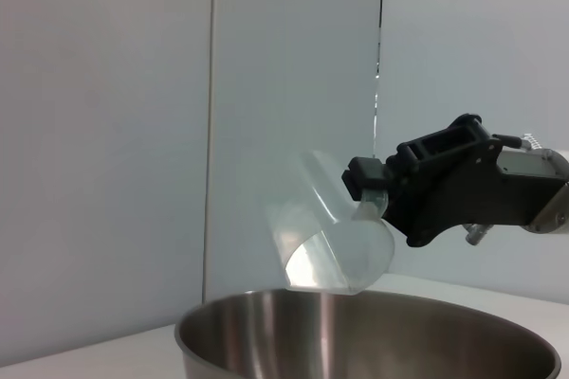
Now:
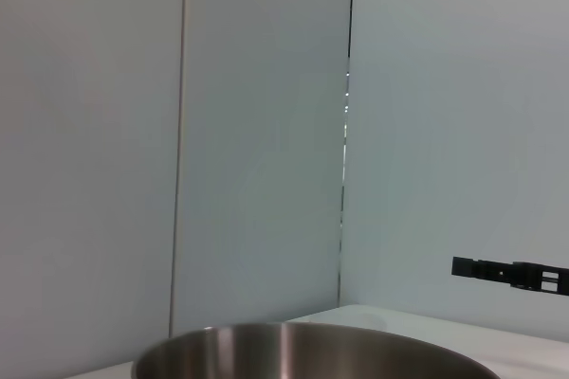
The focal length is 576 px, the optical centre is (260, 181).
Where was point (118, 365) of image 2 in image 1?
[155, 329]
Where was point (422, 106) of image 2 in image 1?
[460, 73]
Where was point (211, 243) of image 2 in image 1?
[245, 212]
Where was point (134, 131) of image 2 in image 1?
[168, 97]
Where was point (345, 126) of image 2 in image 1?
[375, 95]
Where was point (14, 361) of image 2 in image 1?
[55, 323]
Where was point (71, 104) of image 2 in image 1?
[107, 69]
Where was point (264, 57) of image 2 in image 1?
[297, 22]
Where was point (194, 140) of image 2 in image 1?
[228, 107]
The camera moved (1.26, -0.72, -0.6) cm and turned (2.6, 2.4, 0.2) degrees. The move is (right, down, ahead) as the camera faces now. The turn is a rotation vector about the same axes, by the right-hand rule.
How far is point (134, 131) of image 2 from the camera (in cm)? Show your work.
In image 1: (168, 97)
Lens distortion: small
Corrected for the turn = (168, 97) rotated by (-2.6, -2.4, -0.2) degrees = (143, 123)
Parallax in x = 143 − 134 = 9 px, too small to triangulate
Depth ≈ 63.2 cm
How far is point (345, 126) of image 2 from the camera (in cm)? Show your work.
In image 1: (375, 95)
Lens distortion: small
Corrected for the turn = (375, 95) rotated by (-2.6, -2.4, -0.2) degrees = (349, 122)
Parallax in x = 349 − 345 = 4 px, too small to triangulate
Depth ≈ 99.3 cm
